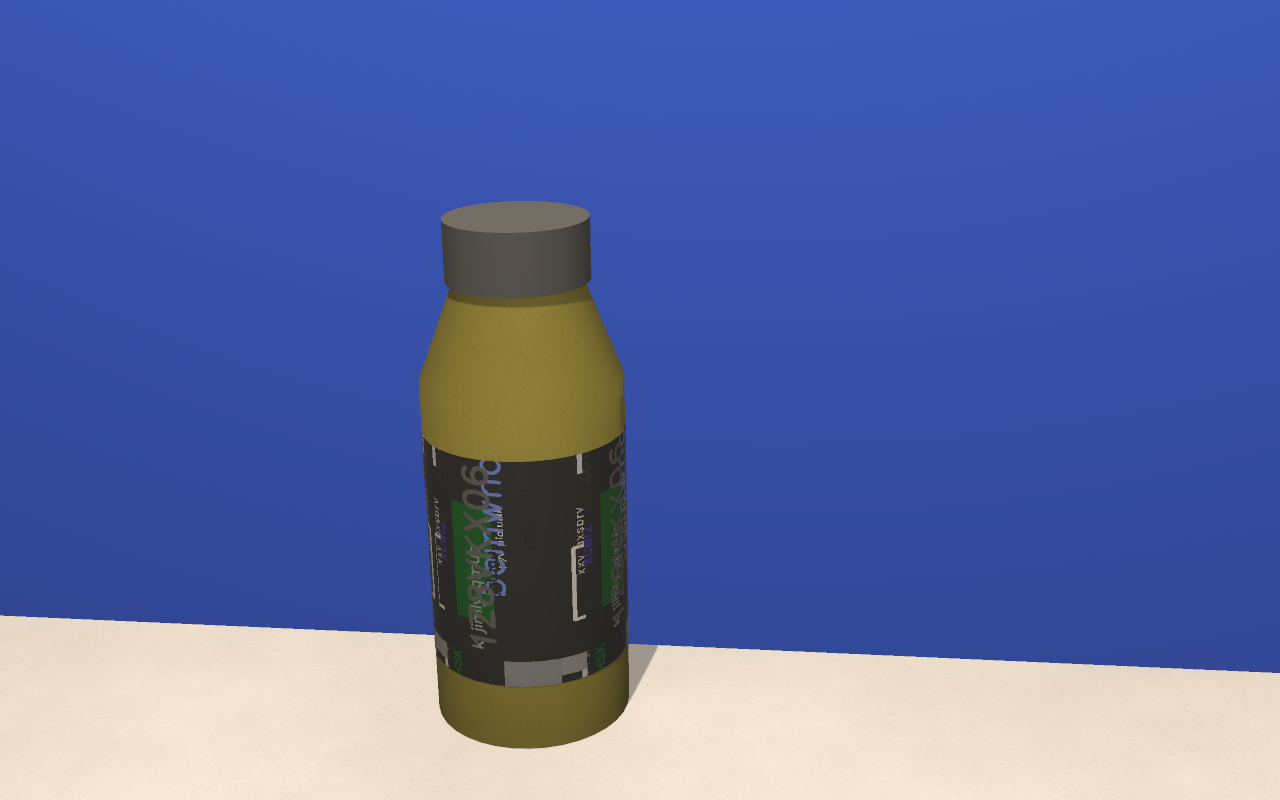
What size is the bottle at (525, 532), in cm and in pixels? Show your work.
Real span: about 11.5 cm
Edges: (517, 201), (531, 748)
Span in pixels = sqrt((531 - 517)^2 + (748 - 201)^2) = 547 px
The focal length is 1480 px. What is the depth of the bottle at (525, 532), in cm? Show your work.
Depth = focal length * real span / span in pixels = 1480 * 11.5 / 547 = 31.1 cm
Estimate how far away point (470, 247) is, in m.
0.287
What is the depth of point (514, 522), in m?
0.297
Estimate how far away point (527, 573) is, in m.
0.301
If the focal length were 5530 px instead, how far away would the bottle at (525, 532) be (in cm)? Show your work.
Depth = focal length * real span / span in pixels = 5530 * 11.5 / 547 = 116.3 cm
